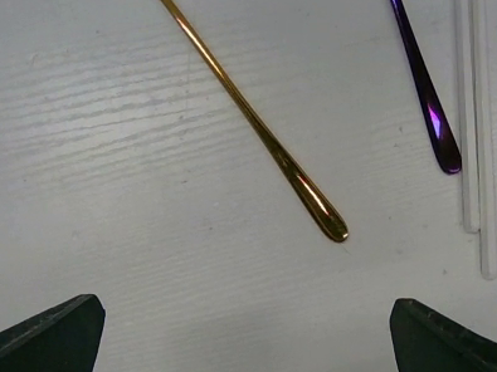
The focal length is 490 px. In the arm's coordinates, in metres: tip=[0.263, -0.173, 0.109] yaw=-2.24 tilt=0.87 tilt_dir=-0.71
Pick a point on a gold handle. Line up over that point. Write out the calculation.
Gold handle: at (317, 205)
Where the gripper would land: (245, 282)
Gap right in the image ≈ 0.035 m
Gap up in the image ≈ 0.038 m
Image right, in the arm's axes = (cos(yaw), sin(yaw)) = (cos(-2.24), sin(-2.24)) = (-0.620, -0.784)
Image up, in the arm's axes = (-sin(yaw), cos(yaw)) = (0.784, -0.620)
Move = gap right × image right + gap up × image up = 0.035 × (-0.620, -0.784) + 0.038 × (0.784, -0.620) = (0.008, -0.051) m
Goal = tip + move = (0.263, -0.173) + (0.008, -0.051) = (0.271, -0.224) m
Distance to move = √(0.008² + (-0.051)²) = 0.052 m
Already lined up (within 0.02 m)? 0.052 ≥ 0.02, so no
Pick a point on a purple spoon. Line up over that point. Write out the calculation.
Purple spoon: at (441, 136)
Where the gripper would land: (245, 282)
Gap right in the image ≈ 0.095 m
Gap up in the image ≈ 0.073 m
Image right, in the arm's axes = (cos(yaw), sin(yaw)) = (cos(-2.24), sin(-2.24)) = (-0.620, -0.784)
Image up, in the arm's axes = (-sin(yaw), cos(yaw)) = (0.784, -0.620)
Move = gap right × image right + gap up × image up = 0.095 × (-0.620, -0.784) + 0.073 × (0.784, -0.620) = (-0.002, -0.120) m
Goal = tip + move = (0.263, -0.173) + (-0.002, -0.120) = (0.261, -0.293) m
Distance to move = √((-0.002)² + (-0.120)²) = 0.120 m
Already lined up (within 0.02 m)? 0.120 ≥ 0.02, so no
